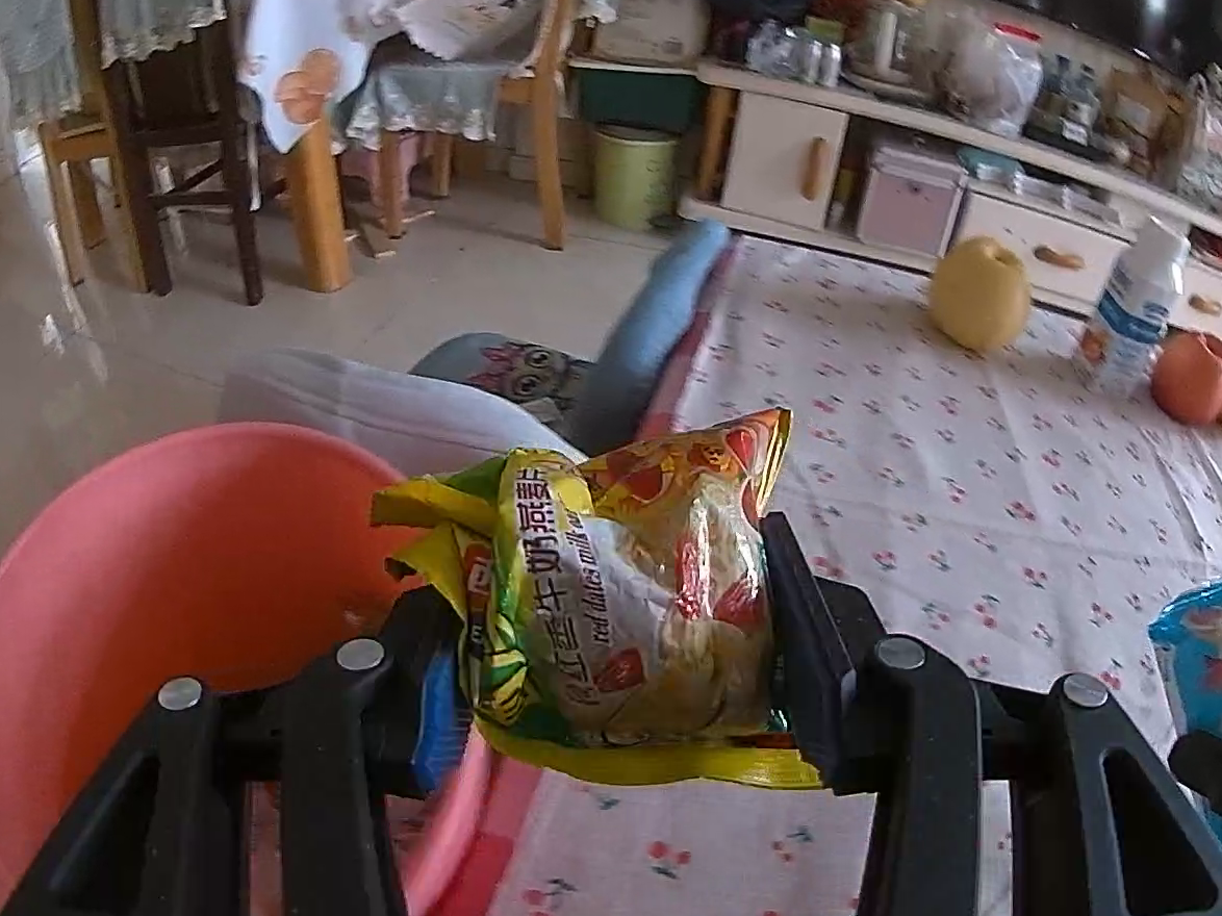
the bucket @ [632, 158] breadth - 20 cm.
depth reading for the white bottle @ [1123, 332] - 36 cm.
